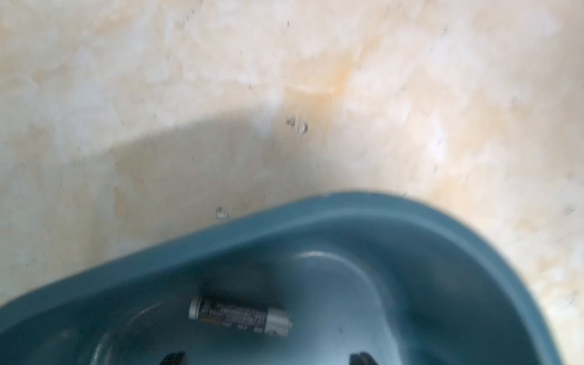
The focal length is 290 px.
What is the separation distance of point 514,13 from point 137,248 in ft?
0.709

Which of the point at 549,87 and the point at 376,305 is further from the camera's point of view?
the point at 549,87

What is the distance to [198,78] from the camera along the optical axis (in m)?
0.144

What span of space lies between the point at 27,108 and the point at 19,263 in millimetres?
69

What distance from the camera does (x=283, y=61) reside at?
0.149 metres

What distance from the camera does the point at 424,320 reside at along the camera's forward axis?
0.116 meters

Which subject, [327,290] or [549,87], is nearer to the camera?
[327,290]

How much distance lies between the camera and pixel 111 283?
0.215 feet

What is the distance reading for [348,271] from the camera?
0.437 feet

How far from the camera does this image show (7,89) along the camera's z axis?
0.137 m

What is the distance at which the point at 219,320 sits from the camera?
0.122m

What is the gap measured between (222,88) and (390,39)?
0.286 feet

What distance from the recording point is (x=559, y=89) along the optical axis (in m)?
0.157

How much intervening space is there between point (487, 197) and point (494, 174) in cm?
1.1

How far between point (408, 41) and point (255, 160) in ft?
0.313

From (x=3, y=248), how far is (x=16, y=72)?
8.0 cm

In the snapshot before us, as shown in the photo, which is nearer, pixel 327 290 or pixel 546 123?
pixel 327 290

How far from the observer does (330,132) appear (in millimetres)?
145

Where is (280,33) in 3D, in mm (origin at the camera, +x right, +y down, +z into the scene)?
(-7, -69, 151)

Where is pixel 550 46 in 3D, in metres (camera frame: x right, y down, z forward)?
(0.130, -0.064, 0.161)

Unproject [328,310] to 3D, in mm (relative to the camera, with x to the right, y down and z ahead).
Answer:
(16, 54, 130)
